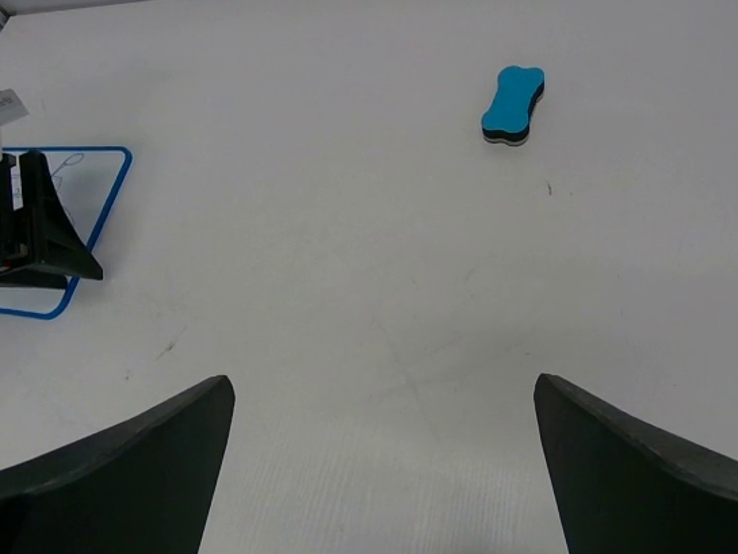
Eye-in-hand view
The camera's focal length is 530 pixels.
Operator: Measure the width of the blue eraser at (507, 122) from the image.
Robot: 3.7cm
